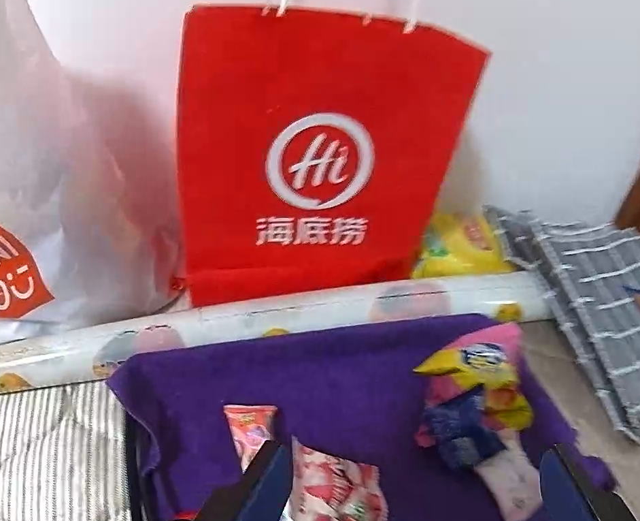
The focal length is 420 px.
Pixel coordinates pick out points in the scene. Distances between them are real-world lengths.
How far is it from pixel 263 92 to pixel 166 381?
22.5cm

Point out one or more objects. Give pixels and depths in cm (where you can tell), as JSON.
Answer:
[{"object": "white sachet", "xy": [513, 481], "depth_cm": 25.3}, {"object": "purple cloth", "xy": [339, 380], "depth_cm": 33.9}, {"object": "white plastic bag", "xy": [1, 182]}, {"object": "strawberry packet", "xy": [339, 489], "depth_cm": 23.5}, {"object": "red paper bag", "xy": [326, 163], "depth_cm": 33.0}, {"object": "blue packet", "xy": [463, 434], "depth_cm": 26.8}]

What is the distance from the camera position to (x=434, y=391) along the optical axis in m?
0.31

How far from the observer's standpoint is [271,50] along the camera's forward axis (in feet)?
0.87

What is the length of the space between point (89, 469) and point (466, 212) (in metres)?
0.51

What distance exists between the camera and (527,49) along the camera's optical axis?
405 millimetres

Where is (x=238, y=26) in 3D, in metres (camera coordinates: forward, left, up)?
(0.248, 0.063, 0.158)

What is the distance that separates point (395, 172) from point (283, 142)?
0.10m

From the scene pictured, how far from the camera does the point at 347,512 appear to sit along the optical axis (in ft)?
0.75

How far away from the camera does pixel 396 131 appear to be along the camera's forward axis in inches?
12.66

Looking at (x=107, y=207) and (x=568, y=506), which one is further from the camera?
(x=107, y=207)

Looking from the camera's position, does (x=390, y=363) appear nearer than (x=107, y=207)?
No

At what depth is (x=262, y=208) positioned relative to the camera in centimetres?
34.6

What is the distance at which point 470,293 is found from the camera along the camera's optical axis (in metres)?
0.40

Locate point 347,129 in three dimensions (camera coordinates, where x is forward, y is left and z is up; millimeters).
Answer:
(315, -18, 102)

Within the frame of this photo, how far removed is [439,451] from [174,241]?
1.096 ft

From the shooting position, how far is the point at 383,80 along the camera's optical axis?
292mm
